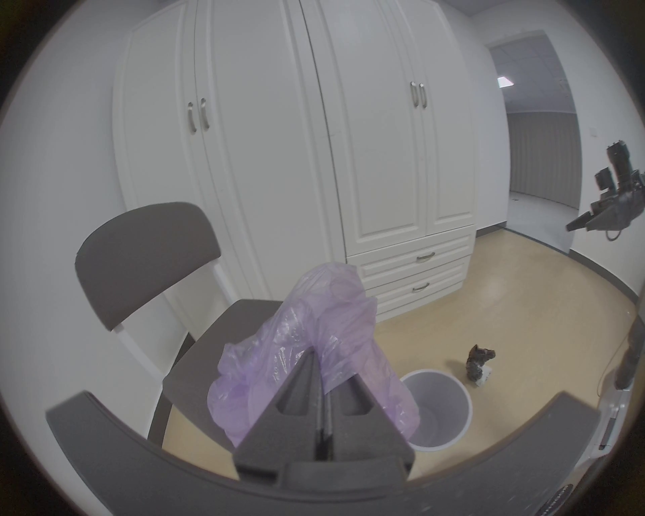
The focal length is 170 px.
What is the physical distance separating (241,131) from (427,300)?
3.866 ft

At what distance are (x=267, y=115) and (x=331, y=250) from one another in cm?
51.9

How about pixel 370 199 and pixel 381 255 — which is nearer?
pixel 370 199

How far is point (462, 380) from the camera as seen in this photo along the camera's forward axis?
49.1 cm

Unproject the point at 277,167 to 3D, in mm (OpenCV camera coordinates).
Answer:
(-143, -293, 508)

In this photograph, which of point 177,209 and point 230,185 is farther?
point 230,185

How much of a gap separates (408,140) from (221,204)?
71.5cm

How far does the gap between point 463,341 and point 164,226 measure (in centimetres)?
121.8

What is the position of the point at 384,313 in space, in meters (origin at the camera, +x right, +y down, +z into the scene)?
(0.332, 0.292, 0.878)

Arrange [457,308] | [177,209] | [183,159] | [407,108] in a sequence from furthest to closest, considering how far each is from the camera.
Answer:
[457,308] → [407,108] → [183,159] → [177,209]

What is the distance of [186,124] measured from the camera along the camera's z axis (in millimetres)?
378

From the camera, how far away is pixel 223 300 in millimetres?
645

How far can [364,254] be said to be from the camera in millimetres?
693

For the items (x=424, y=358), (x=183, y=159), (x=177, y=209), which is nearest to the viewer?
(x=177, y=209)

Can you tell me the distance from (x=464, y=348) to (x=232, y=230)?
3.626 feet

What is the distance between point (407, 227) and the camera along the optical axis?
691 millimetres

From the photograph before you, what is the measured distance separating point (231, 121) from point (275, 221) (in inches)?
14.30

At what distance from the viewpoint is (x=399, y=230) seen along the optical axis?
27.04 inches

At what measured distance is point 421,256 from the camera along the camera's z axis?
75.8 centimetres

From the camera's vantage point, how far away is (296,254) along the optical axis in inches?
25.16

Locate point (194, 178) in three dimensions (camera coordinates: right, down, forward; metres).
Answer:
(-0.419, -0.265, 0.459)

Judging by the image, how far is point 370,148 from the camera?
0.534 meters

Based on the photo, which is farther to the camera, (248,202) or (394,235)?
(394,235)
